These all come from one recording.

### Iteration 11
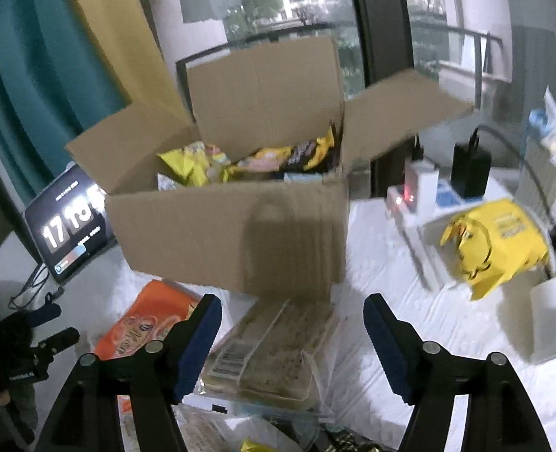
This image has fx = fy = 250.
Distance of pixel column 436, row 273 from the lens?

20.7 cm

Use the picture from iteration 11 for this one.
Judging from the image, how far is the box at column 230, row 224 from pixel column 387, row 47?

31.5 cm

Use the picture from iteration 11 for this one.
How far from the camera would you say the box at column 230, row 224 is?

19.8 cm


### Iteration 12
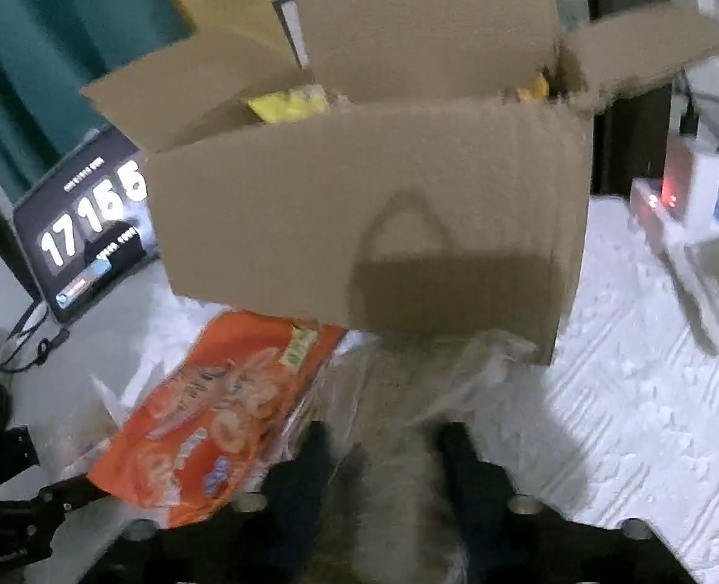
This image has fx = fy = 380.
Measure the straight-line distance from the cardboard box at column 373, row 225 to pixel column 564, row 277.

8.4 cm

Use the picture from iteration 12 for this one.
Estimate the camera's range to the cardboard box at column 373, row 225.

16.6 cm

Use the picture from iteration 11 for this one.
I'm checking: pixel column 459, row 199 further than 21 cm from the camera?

Yes

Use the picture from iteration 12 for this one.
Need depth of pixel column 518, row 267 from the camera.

14.4 cm

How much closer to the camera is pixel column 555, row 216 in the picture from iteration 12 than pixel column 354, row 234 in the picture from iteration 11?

17.0 cm

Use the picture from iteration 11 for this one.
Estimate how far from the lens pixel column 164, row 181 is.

31.0 cm

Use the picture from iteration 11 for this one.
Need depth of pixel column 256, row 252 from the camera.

20.2 cm

